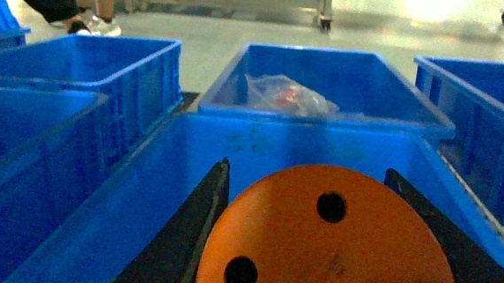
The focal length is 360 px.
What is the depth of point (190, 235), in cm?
6.8
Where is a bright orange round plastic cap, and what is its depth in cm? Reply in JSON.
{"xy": [315, 230], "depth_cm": 6.4}
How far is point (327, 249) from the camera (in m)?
0.062
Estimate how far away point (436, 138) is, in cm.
46.6
